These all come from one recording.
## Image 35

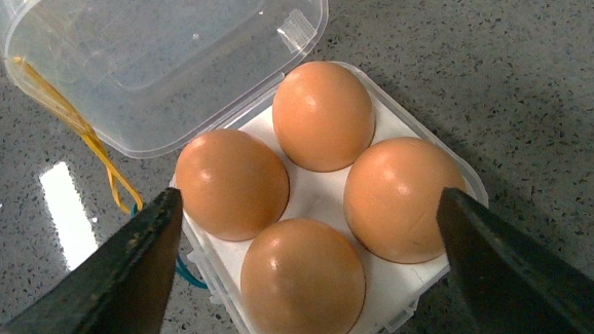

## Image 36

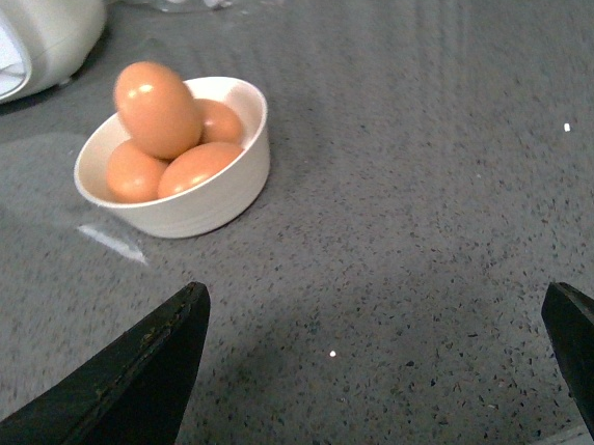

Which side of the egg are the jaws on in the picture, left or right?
right

